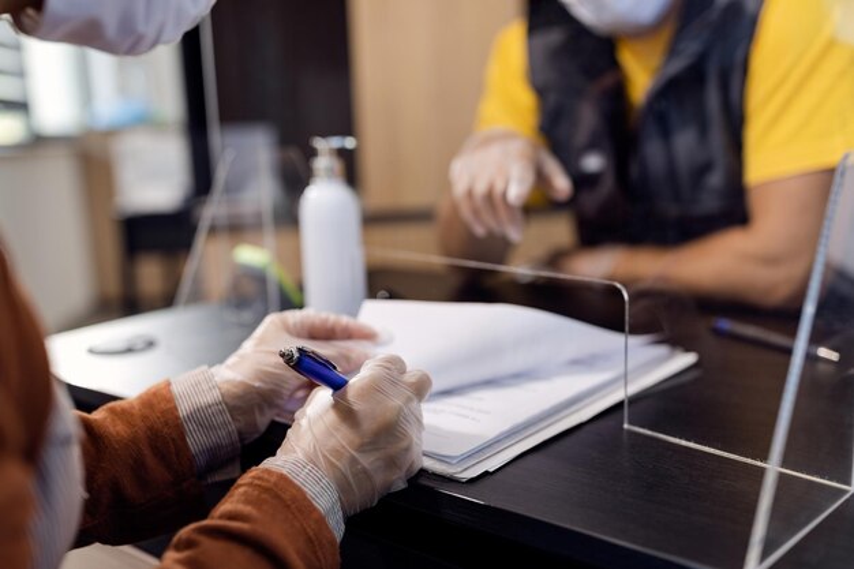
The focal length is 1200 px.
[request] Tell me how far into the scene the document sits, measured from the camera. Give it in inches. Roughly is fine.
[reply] ~40 in
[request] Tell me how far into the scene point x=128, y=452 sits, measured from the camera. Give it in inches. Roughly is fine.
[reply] ~37 in
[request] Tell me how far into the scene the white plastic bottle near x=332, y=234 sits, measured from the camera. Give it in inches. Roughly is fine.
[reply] ~46 in
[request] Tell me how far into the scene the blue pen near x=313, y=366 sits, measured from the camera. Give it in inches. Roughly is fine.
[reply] ~34 in
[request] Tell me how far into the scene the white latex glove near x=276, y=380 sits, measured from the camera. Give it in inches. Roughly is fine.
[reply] ~38 in
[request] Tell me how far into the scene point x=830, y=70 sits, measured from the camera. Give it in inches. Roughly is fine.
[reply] ~55 in
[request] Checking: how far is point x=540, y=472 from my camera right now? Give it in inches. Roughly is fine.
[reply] ~34 in
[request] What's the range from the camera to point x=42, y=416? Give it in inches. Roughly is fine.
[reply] ~29 in
